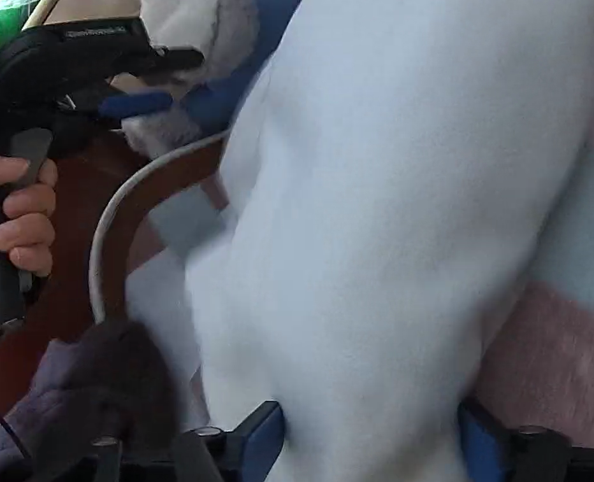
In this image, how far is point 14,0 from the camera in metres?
0.595

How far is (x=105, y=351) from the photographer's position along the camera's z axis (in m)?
0.385

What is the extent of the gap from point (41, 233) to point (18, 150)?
0.056 meters

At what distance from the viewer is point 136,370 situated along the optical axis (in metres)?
0.375

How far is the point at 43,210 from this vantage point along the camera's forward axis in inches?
10.25

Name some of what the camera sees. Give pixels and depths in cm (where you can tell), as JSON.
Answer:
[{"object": "white cable", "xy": [103, 232]}, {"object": "dark purple cloth", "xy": [74, 391], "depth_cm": 35.9}, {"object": "white fleece garment", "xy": [406, 149]}]

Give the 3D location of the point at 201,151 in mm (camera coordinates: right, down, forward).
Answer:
(-116, -109, 565)

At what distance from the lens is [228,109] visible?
22.13 inches

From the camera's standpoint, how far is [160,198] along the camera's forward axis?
1.768ft

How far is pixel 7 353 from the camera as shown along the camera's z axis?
53.7 centimetres

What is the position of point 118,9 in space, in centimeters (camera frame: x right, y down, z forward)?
(-28.7, -36.7, 64.7)

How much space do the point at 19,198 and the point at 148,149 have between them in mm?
333

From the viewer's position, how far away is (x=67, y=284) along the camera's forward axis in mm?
543
